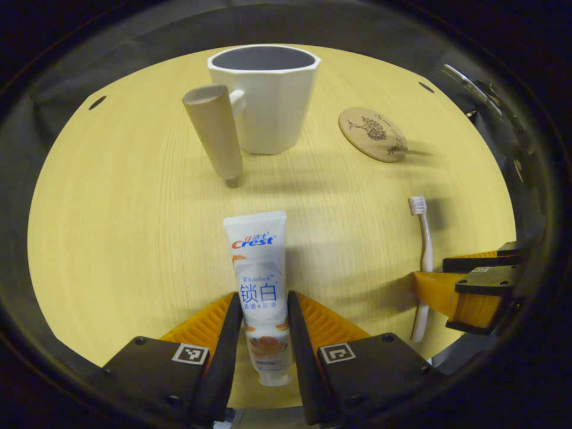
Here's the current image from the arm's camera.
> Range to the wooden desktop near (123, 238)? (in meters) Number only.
0.138
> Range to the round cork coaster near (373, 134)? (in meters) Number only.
0.198
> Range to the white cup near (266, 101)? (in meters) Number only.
0.107
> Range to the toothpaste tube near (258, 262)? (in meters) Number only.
0.116
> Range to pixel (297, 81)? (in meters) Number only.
0.094
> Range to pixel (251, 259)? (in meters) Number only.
0.117
